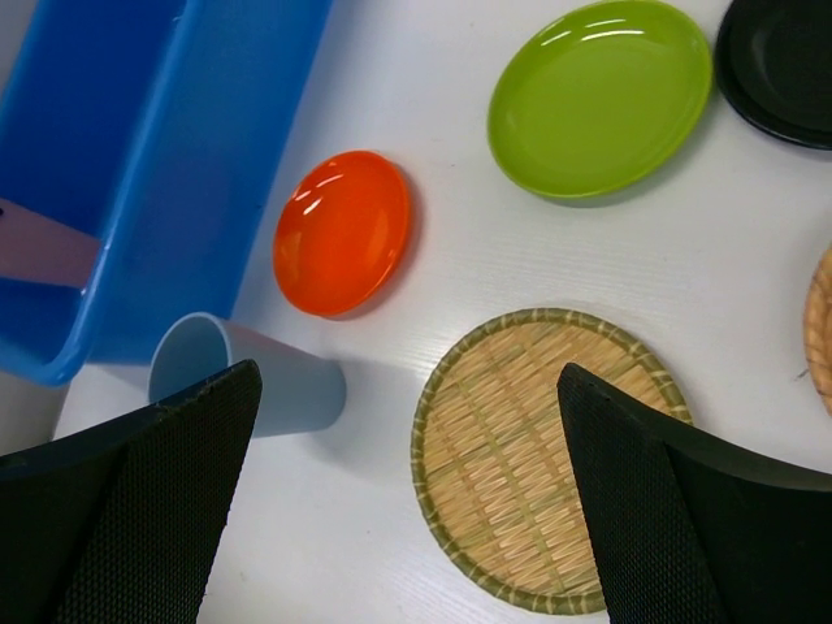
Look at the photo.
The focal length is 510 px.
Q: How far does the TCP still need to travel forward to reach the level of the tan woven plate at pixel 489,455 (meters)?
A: around 0.060 meters
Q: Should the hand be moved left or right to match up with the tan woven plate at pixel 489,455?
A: right
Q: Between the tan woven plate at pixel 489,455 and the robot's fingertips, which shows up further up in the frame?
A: the robot's fingertips
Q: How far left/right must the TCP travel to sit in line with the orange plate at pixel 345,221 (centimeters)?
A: left by 6.9 centimeters
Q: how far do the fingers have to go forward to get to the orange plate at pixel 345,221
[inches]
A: around 10.7 inches
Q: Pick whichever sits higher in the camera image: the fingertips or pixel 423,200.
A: pixel 423,200
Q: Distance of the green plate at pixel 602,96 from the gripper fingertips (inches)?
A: around 11.6 inches
